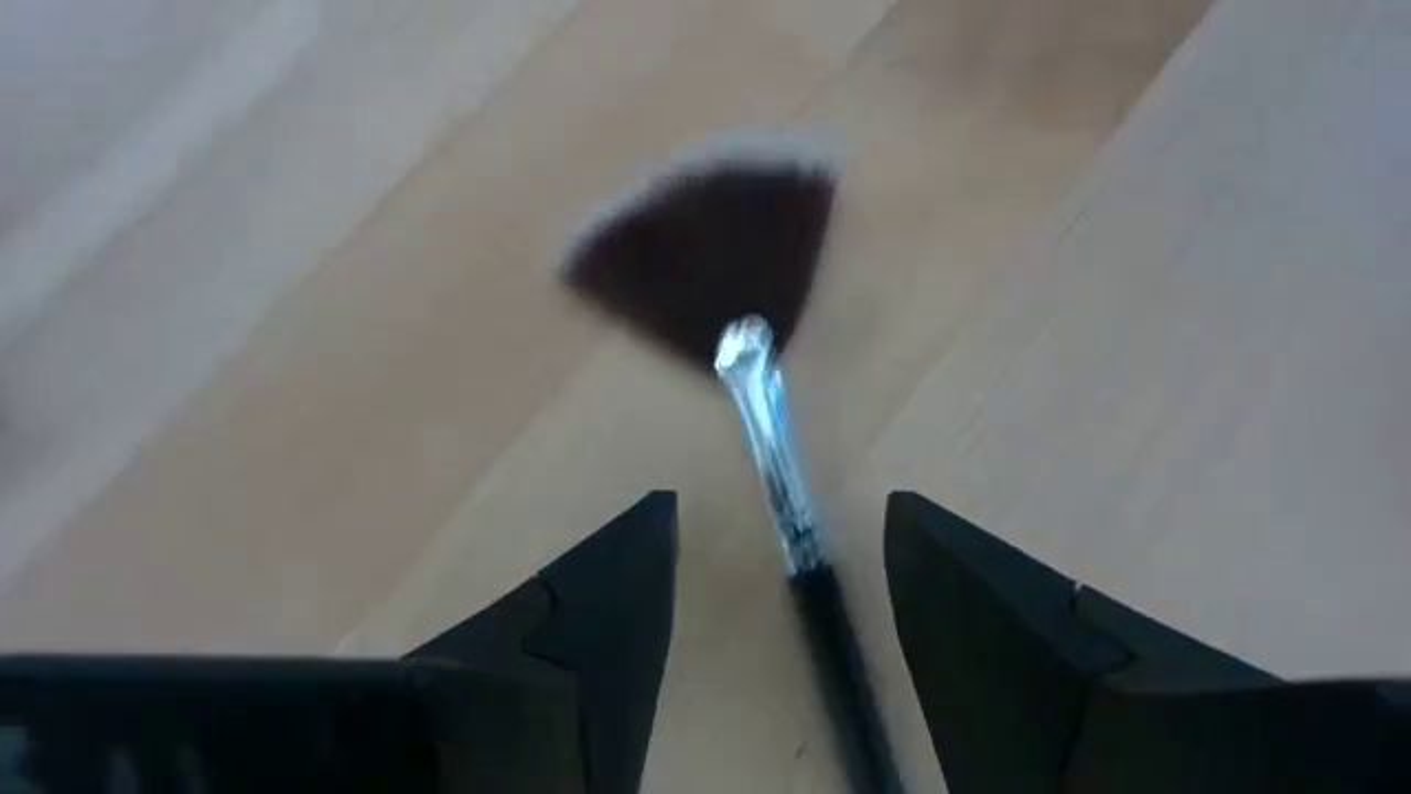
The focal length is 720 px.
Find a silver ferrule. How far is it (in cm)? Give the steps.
Position in the image: (746, 365)
Opposite edges: (736, 321), (797, 572)
Size in the image = sqrt((797 - 736)^2 + (572 - 321)^2) = 258 px
True size: about 4.0 cm
Distance = focal length * true size / size in the image = 720 * 4.0 / 258 = 11.2 cm
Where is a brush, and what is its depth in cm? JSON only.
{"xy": [693, 256], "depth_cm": 11.7}
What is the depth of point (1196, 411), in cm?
11.3
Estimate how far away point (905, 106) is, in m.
0.123
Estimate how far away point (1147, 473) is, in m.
0.111
